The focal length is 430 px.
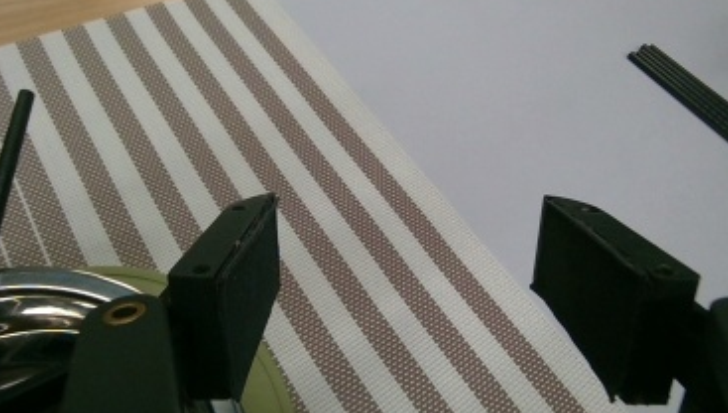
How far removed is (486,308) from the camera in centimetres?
18.8

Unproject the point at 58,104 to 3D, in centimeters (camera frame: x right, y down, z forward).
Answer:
(-15.2, -5.1, 21.3)

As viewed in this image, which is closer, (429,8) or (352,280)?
(352,280)

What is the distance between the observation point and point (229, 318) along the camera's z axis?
71 millimetres

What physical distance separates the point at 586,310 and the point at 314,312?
118 mm

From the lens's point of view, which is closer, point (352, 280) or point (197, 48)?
point (352, 280)

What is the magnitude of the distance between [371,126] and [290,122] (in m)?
0.043

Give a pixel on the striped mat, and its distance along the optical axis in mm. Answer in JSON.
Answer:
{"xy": [197, 132], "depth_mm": 214}

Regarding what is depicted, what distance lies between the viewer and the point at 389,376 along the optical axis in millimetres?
170

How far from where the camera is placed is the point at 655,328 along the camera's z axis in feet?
0.225

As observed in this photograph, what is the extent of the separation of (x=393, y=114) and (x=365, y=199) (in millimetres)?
57

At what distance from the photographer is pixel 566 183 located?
0.226 metres

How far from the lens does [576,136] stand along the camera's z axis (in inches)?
9.57

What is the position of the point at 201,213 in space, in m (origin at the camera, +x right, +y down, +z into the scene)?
(-0.073, 0.003, 0.194)

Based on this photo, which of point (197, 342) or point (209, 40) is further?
point (209, 40)

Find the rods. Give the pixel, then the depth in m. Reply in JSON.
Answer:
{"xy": [721, 116], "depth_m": 0.262}

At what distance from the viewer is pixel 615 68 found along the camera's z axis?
0.276 meters

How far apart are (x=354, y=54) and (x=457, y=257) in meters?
0.135

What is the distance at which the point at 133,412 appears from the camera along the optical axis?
0.165 feet
